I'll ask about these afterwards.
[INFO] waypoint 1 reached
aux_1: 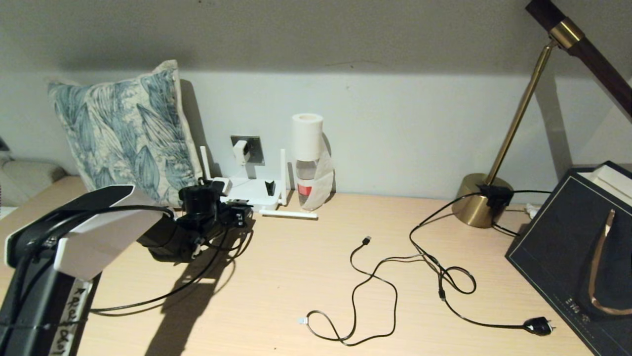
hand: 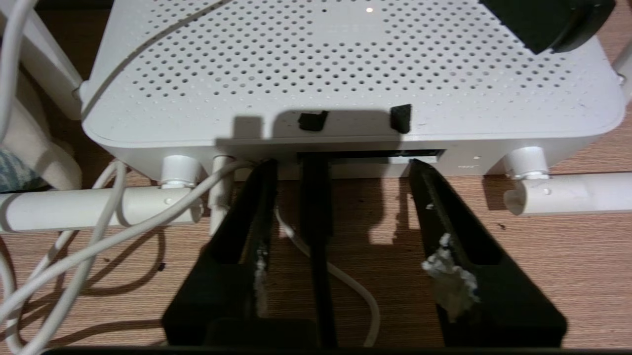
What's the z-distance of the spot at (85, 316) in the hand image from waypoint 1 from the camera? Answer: 0.125 m
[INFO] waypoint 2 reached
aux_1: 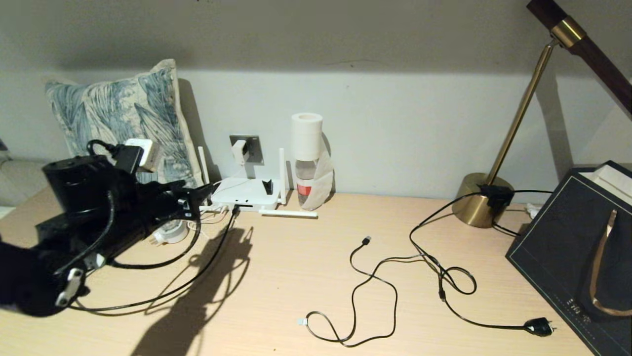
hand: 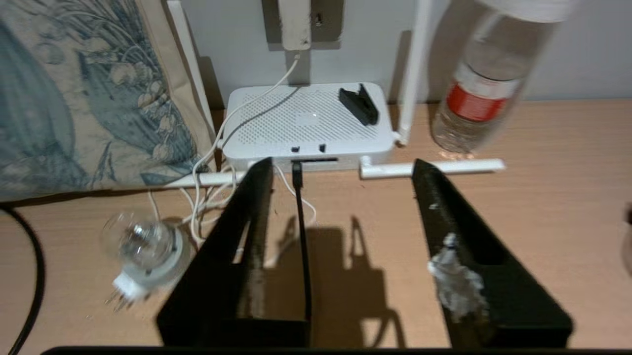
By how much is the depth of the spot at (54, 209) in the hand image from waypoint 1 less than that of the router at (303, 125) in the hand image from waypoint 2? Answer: 0.260 m
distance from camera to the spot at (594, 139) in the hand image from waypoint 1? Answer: 0.115 m
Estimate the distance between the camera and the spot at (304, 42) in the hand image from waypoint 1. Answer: 0.130 m
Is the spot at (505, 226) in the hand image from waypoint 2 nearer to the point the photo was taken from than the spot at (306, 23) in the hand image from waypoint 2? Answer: nope
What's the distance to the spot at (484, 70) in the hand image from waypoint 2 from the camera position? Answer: 0.307 m
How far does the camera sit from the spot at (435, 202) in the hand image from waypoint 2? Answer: 0.105 m
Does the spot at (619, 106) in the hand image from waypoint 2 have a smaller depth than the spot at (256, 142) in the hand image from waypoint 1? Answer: nope
